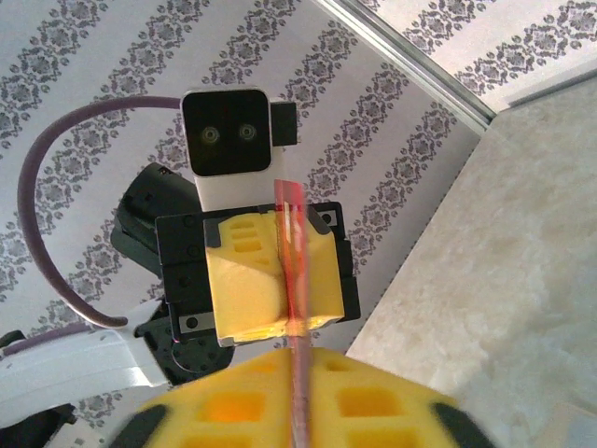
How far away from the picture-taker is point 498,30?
0.58m

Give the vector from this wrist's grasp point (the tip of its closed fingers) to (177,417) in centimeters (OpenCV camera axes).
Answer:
(-2.1, -0.4, -3.3)

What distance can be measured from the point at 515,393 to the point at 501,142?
0.45 metres

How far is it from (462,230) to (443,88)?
33.2cm

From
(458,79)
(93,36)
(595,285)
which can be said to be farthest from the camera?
(458,79)

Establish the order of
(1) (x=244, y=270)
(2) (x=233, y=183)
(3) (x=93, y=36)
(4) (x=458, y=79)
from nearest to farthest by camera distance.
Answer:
1. (1) (x=244, y=270)
2. (2) (x=233, y=183)
3. (3) (x=93, y=36)
4. (4) (x=458, y=79)

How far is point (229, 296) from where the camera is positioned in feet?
0.42

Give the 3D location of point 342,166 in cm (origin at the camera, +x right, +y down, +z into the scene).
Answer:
(8.9, -12.4, 74.6)

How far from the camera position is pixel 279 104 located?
0.19 metres

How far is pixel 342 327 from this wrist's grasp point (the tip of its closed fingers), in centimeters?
68.8

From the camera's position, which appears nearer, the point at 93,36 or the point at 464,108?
the point at 93,36

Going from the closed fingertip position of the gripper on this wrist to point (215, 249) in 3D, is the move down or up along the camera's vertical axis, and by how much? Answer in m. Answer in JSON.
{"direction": "up", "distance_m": 0.027}

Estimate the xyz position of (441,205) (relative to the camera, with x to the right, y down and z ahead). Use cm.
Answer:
(27.1, -4.2, 69.3)

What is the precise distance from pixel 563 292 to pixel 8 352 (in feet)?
1.76

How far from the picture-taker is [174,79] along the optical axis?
681 mm

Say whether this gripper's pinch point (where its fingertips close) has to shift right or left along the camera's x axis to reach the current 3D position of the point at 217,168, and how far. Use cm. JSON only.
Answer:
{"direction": "left", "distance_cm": 4.1}

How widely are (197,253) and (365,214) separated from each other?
0.60 metres

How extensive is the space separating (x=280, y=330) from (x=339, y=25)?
0.75 meters

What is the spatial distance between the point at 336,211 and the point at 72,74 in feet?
2.18

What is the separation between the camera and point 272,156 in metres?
0.19

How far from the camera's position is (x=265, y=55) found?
2.325ft

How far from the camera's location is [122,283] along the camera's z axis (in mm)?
684

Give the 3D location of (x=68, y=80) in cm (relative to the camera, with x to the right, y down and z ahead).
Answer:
(-41.2, -26.4, 65.0)

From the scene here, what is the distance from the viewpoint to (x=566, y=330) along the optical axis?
339 millimetres

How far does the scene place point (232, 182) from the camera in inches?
7.43

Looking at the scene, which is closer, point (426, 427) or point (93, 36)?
point (426, 427)

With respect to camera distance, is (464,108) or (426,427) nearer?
(426,427)
